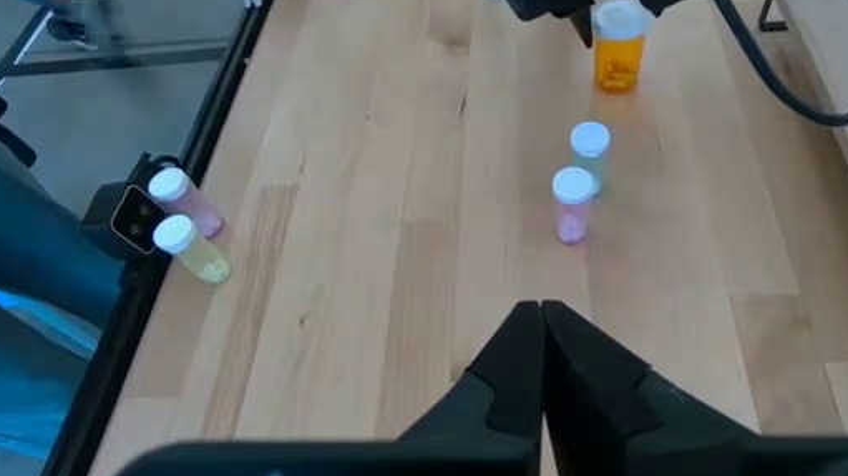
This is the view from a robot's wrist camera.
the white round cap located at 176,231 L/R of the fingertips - left
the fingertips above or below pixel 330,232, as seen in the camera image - below
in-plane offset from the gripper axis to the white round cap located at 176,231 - left: 0.23 metres, down: 0.07 metres
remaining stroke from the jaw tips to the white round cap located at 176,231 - 0.25 metres
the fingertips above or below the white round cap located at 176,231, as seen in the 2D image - below
